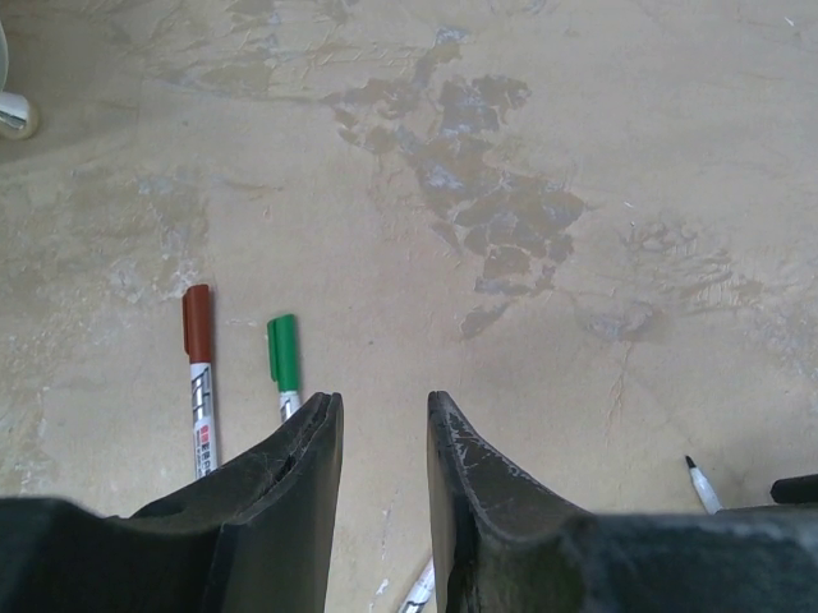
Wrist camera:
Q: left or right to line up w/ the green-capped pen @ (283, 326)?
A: Left
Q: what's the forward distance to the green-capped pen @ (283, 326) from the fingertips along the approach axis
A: 0.110 m
